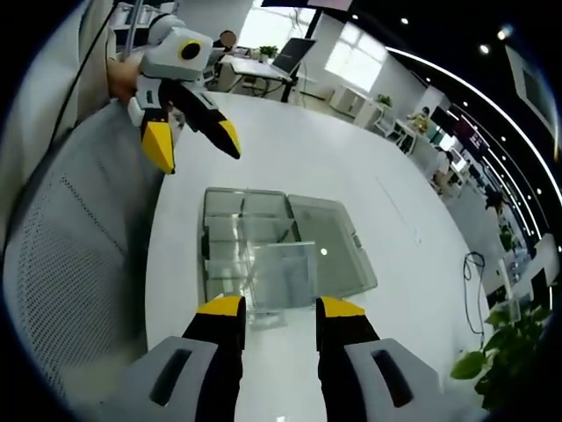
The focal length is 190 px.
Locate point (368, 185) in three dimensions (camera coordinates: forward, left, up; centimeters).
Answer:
(48.4, -24.6, 8.6)

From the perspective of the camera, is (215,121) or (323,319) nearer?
(323,319)

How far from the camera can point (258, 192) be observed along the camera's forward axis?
0.857ft

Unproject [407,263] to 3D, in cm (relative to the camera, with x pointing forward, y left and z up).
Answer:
(33.9, -28.1, -10.8)

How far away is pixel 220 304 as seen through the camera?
0.304 feet

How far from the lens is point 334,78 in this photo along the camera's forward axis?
3719 millimetres

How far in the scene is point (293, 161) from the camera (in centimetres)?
42.7

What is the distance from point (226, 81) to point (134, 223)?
9.526ft

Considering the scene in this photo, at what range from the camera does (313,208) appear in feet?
0.996

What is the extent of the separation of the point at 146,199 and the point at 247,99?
1.926 ft

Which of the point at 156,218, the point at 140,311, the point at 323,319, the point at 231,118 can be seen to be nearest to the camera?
the point at 323,319

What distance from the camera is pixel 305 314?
0.216m

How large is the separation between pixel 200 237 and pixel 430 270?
0.525 metres

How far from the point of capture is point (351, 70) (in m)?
3.531

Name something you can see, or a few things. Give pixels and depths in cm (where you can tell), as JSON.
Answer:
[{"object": "white desk", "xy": [290, 149], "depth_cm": 45.9}, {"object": "box", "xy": [209, 251]}]

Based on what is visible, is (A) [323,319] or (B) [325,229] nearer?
(A) [323,319]

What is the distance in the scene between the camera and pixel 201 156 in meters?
0.339

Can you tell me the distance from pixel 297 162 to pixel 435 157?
1.926m
